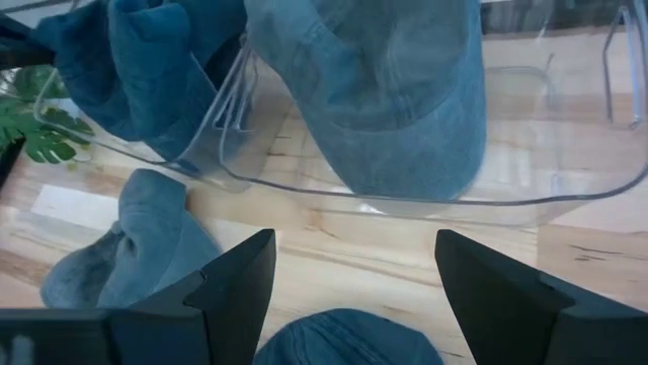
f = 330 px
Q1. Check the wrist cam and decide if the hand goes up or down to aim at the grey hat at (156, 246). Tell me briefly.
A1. Down, in the image.

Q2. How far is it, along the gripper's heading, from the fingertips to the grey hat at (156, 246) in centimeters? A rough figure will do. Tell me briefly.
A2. 18 centimetres in the pointing direction.

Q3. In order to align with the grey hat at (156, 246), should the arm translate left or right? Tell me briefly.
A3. Left, I think.

